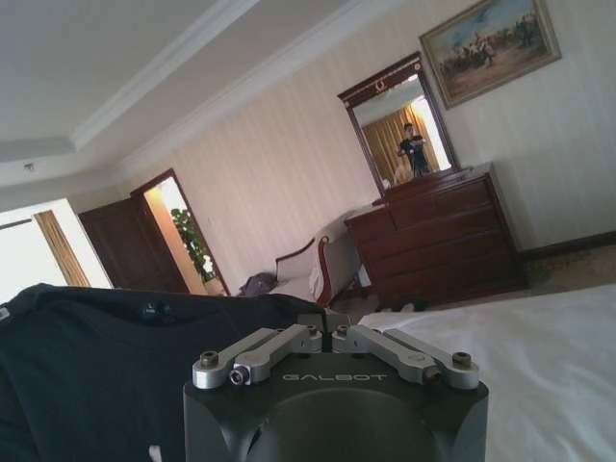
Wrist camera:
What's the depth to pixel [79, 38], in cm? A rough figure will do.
218

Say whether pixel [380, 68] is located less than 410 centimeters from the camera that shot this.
yes

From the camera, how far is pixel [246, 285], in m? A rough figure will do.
4.19

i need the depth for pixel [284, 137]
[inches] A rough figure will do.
144

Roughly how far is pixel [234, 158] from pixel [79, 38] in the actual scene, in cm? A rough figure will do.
196

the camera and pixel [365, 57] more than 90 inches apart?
yes

